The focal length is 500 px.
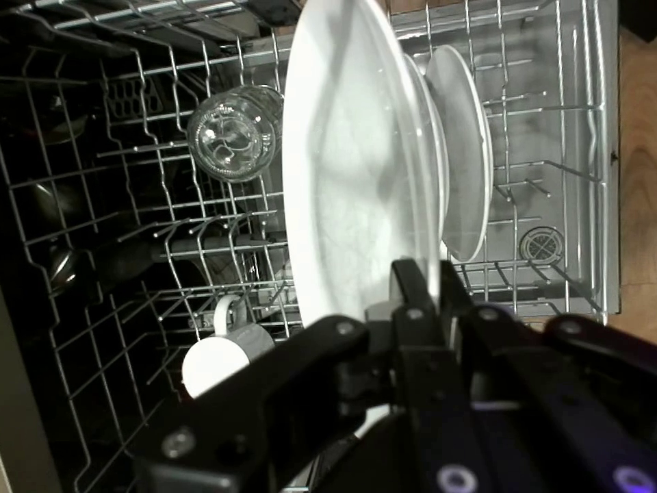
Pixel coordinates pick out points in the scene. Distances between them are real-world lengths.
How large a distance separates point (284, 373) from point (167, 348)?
629mm

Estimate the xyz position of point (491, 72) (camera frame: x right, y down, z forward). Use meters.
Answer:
(0.181, -0.194, 0.558)

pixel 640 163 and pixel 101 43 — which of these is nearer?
pixel 101 43

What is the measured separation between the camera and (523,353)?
0.104m

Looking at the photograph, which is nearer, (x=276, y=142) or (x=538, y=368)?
(x=538, y=368)

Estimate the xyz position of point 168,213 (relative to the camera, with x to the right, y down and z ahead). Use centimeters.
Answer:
(-20.6, -4.2, 64.8)

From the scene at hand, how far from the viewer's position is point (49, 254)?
53.0 cm

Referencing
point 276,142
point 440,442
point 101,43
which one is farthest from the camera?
point 101,43

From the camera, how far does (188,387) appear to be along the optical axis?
0.571 m

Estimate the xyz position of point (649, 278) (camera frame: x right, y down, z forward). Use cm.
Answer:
(71.7, 7.1, 111.2)

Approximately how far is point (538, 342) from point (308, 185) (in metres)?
0.178

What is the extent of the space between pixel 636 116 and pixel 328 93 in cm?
103.1

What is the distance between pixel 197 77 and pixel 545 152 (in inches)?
16.01

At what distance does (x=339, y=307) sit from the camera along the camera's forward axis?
11.29 inches

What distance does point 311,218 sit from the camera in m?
0.285

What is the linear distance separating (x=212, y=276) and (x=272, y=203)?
0.396 ft

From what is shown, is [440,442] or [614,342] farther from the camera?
[614,342]

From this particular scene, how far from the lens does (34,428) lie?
37.8 centimetres

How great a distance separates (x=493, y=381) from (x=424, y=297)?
0.113ft

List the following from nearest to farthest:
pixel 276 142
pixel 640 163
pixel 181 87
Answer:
1. pixel 276 142
2. pixel 181 87
3. pixel 640 163

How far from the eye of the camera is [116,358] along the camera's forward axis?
0.614 meters

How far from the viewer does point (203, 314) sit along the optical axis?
674 mm

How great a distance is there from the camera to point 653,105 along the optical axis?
101.7cm
